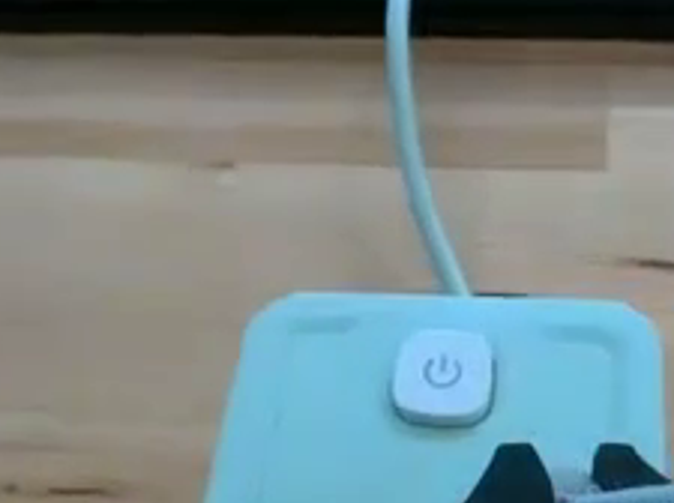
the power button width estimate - 0.015 metres
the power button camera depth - 0.145 metres
